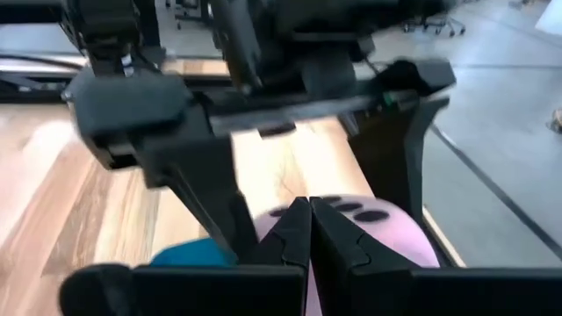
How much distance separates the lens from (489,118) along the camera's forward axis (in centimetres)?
232.6

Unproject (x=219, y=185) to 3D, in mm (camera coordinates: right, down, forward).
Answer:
(-22, 10, 103)

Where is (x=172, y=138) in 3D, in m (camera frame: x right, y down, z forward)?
(-0.035, -0.007, 0.092)

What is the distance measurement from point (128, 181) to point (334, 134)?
29.6 centimetres

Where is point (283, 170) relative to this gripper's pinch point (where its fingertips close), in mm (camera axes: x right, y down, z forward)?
(-8, -3, 269)

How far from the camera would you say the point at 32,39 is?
664mm

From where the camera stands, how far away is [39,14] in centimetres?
61.9

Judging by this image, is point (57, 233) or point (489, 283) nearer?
point (489, 283)

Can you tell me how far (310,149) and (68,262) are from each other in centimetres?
30.5

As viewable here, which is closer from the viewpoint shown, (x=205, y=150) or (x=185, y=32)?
(x=205, y=150)

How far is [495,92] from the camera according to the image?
2717 mm

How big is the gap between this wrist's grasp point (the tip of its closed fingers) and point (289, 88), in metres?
0.052

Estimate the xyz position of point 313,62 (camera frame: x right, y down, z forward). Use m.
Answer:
(0.013, -0.040, 0.117)

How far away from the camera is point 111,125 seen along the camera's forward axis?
8.3 centimetres

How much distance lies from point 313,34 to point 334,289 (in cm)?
8.9

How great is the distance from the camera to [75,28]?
36.6cm

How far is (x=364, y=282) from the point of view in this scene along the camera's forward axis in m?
0.052

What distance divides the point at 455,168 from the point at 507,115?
44.20 inches

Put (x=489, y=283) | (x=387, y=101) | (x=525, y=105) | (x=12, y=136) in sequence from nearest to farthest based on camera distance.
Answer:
1. (x=489, y=283)
2. (x=387, y=101)
3. (x=12, y=136)
4. (x=525, y=105)

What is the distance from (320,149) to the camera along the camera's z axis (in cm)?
42.2

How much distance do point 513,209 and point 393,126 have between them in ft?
6.159

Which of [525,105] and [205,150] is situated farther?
[525,105]

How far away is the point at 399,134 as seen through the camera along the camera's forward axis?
151 mm

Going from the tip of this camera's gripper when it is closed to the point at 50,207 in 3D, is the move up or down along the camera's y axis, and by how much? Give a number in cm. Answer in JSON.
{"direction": "down", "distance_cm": 3.3}

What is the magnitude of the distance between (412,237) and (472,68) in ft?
12.652

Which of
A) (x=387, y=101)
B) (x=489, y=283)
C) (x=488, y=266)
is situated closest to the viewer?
(x=489, y=283)

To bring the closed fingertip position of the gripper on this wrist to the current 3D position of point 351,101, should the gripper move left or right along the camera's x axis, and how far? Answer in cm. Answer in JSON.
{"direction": "right", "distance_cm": 2.6}
